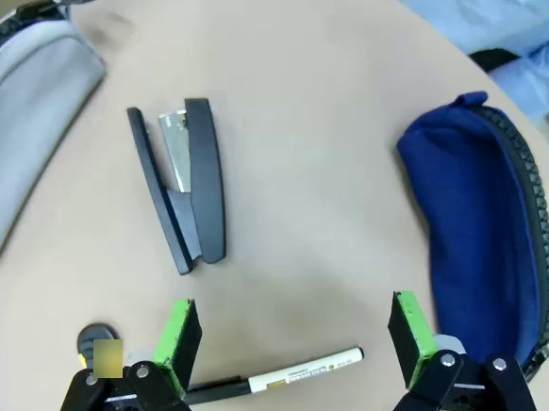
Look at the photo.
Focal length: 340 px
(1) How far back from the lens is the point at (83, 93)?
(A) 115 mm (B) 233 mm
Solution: B
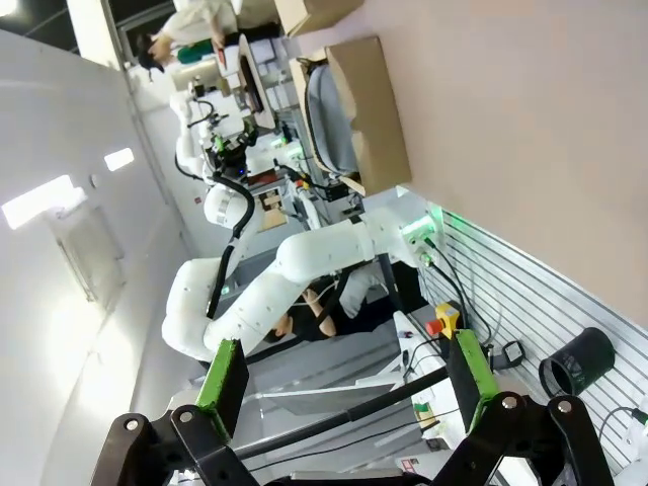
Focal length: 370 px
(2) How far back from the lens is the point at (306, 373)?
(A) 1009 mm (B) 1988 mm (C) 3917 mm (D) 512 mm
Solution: C
